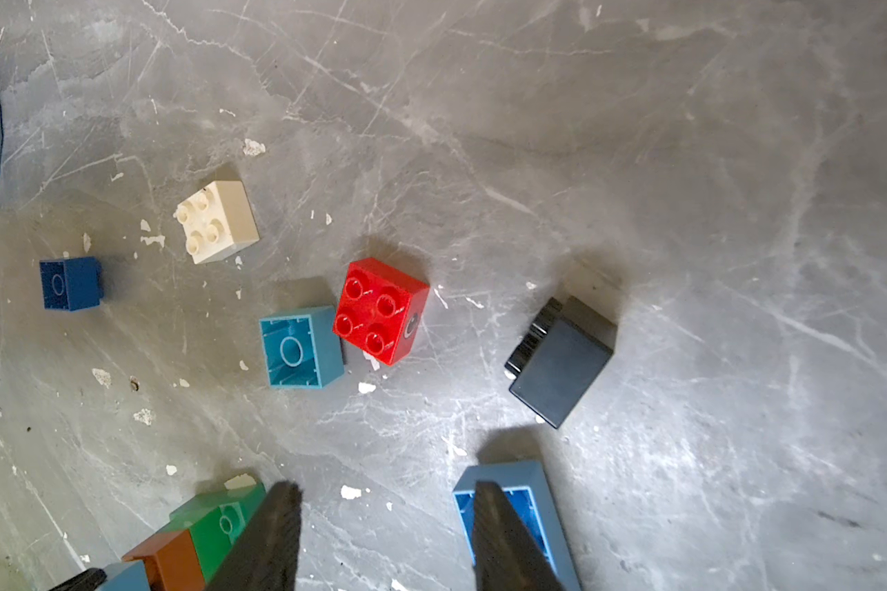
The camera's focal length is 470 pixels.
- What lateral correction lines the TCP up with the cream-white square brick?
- left 83 millimetres
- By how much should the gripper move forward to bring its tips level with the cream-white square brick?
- roughly 154 millimetres
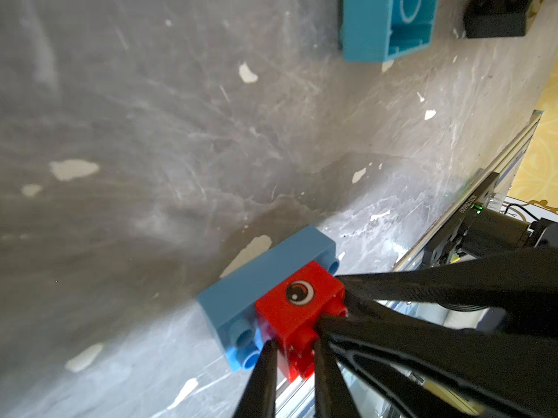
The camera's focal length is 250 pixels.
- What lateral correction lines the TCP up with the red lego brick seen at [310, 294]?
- right 8 millimetres
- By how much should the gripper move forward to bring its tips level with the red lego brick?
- roughly 14 millimetres
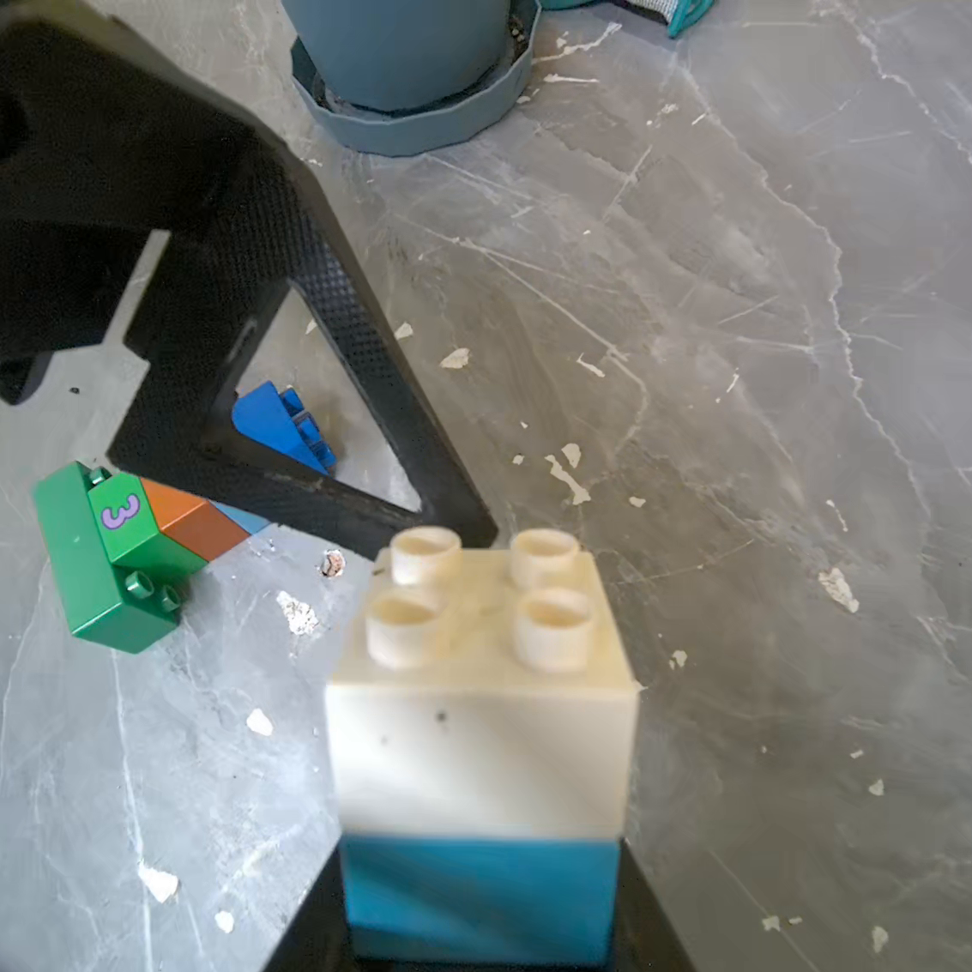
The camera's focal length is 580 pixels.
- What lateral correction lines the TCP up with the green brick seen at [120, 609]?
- left 119 millimetres
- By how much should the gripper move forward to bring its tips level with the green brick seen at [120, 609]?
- roughly 98 millimetres
